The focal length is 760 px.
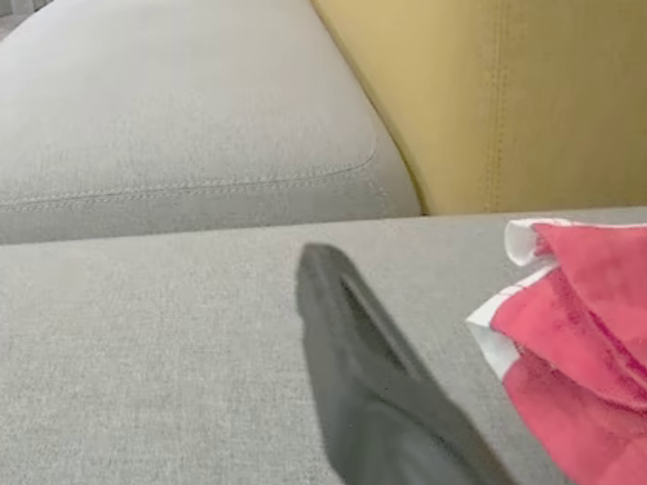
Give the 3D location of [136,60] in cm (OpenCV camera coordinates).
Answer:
(-21.7, -21.6, 87.1)

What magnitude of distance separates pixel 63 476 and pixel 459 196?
450mm

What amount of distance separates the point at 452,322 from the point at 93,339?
157 millimetres

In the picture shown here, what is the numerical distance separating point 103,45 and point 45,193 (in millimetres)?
396

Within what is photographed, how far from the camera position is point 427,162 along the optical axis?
0.69m

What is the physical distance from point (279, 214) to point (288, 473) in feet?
1.24

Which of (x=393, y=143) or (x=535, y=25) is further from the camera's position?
(x=393, y=143)

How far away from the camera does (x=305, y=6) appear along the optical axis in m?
1.24

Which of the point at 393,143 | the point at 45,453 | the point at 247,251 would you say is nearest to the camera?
the point at 45,453

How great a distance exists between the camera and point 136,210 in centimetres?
61.8

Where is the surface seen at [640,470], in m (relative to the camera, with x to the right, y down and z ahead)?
(0.075, 0.055, 0.210)

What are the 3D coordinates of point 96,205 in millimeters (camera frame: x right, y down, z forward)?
(-188, -31, 616)

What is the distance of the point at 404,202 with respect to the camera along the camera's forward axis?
0.68 metres

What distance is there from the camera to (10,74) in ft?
2.85

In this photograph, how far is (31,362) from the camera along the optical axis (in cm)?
32.0

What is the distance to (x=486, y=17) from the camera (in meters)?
0.56

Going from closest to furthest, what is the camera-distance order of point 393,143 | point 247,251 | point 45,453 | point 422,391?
point 422,391, point 45,453, point 247,251, point 393,143

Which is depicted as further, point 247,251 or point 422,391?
point 247,251

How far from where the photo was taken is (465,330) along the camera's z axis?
34.2cm

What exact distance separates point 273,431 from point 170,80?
568 millimetres

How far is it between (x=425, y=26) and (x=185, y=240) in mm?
319

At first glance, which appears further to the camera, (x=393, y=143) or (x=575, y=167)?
(x=393, y=143)

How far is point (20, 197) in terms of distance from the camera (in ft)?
2.02
